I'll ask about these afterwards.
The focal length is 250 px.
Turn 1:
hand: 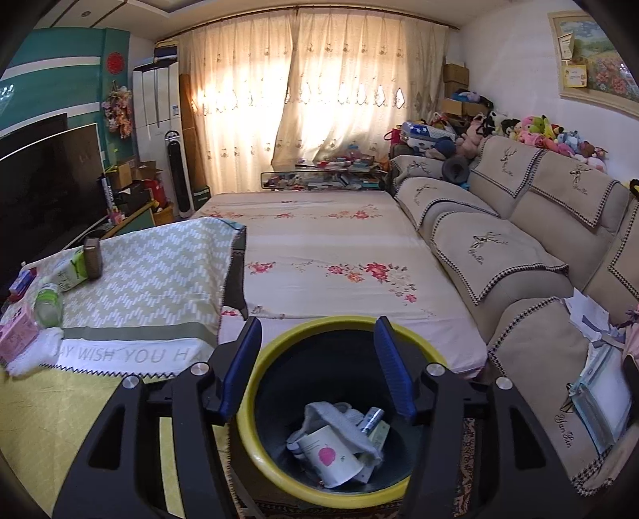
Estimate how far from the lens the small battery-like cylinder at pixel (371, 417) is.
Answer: About 33.2 centimetres.
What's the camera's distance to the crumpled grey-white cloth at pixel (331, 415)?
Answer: About 30.8 centimetres.
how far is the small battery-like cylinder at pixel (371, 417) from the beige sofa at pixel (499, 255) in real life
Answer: About 82.2 centimetres.
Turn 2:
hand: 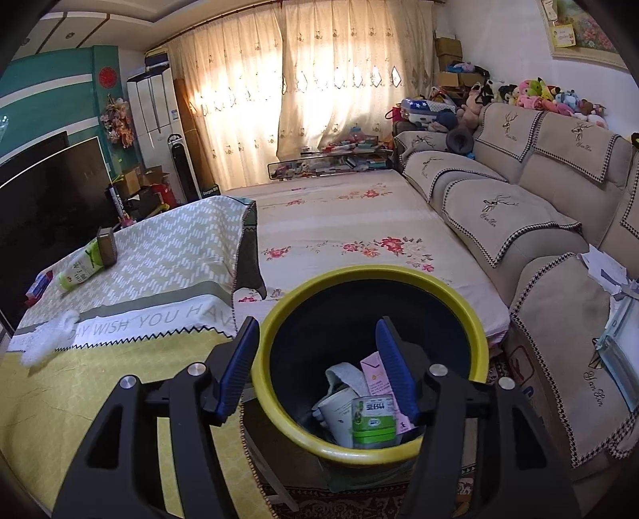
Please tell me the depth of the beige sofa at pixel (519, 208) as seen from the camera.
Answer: About 74.4 centimetres.
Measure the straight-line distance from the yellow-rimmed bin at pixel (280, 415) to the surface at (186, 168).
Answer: About 254.2 centimetres.
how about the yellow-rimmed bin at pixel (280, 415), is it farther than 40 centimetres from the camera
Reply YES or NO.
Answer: NO.
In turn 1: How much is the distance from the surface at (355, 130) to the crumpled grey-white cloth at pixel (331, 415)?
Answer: About 272.3 centimetres.
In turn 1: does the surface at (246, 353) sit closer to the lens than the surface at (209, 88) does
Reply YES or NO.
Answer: YES.
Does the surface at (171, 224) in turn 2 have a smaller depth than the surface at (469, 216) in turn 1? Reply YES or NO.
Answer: YES.
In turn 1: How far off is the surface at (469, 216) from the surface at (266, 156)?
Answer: About 222.2 centimetres.
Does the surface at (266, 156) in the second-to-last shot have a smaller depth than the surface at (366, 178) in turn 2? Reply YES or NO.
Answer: NO.
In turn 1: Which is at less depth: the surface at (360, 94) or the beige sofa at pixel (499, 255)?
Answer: The beige sofa at pixel (499, 255).
